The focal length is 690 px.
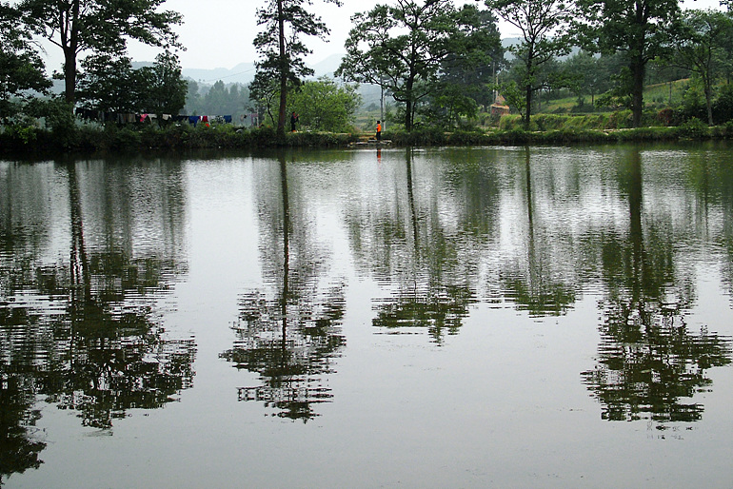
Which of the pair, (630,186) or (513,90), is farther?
(513,90)

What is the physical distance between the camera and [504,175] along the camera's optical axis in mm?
21062

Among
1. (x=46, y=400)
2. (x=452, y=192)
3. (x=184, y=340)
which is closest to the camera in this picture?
(x=46, y=400)

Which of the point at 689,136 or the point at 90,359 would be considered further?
the point at 689,136

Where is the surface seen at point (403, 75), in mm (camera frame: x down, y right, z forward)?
(-11546, 2504, 47438)

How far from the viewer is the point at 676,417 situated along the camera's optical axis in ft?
14.0

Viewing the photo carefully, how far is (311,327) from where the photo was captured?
245 inches

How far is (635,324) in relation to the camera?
6.08 m

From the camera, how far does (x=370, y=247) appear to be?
10023 millimetres

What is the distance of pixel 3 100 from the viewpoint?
33.8m

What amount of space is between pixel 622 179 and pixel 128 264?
14.4m

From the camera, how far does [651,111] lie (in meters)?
52.0

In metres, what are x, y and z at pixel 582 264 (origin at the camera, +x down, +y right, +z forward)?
(0.25, 2.66, 8.55)

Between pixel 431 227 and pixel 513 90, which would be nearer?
pixel 431 227

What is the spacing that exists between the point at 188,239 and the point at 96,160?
2262 cm

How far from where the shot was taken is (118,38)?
39.7m

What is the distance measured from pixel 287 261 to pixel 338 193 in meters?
7.91

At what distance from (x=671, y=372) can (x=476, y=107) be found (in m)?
43.9

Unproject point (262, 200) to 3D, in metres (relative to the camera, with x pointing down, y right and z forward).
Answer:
(-1.02, -2.40, 16.02)

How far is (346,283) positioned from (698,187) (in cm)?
1169

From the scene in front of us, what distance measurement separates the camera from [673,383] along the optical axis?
15.6 ft

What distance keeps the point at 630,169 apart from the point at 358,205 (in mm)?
11431

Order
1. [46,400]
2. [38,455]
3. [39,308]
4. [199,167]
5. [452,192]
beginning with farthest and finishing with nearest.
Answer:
[199,167] > [452,192] > [39,308] > [46,400] > [38,455]
